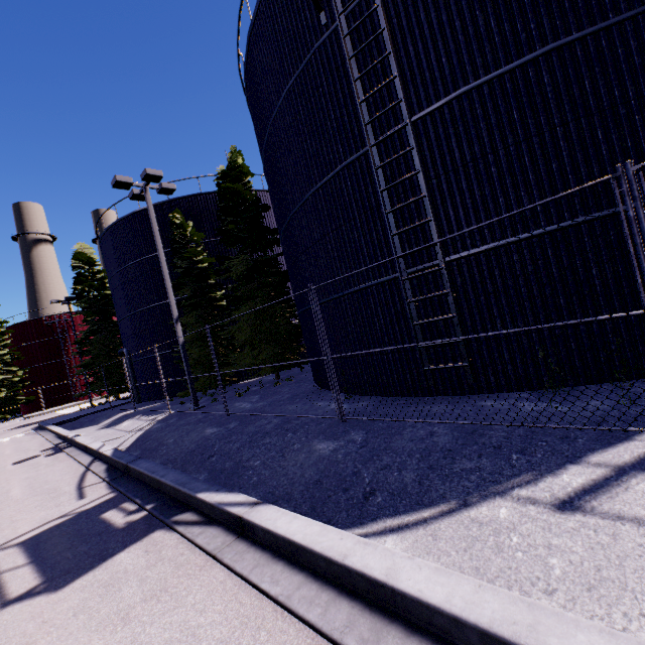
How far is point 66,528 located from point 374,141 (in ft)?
31.0

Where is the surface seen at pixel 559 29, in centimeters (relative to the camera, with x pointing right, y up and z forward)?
(418, 515, 568)

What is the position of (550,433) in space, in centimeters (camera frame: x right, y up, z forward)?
(316, -154, 447)

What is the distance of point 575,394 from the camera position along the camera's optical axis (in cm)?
562

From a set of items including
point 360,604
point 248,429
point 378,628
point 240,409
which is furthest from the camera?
point 240,409

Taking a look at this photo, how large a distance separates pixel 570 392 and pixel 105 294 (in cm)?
3308

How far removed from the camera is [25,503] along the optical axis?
7.21 metres

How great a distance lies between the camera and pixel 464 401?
6.65 metres

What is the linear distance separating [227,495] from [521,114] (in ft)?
26.9

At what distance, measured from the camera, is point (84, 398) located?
1722 inches

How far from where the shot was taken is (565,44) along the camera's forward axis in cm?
566

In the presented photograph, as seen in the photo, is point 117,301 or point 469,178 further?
point 117,301

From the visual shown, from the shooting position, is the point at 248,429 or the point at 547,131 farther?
the point at 248,429

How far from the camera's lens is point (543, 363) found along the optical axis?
20.3 ft

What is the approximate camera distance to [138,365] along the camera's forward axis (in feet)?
72.5

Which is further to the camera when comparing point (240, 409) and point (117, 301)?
point (117, 301)

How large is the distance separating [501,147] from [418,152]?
1524 mm

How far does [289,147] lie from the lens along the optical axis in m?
9.94

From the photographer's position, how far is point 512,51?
597 centimetres

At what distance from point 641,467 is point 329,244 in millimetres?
7579

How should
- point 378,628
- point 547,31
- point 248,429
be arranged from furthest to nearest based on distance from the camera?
point 248,429, point 547,31, point 378,628

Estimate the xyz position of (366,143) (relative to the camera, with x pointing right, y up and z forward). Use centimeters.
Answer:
(105, 427, 769)

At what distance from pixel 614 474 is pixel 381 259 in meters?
5.71
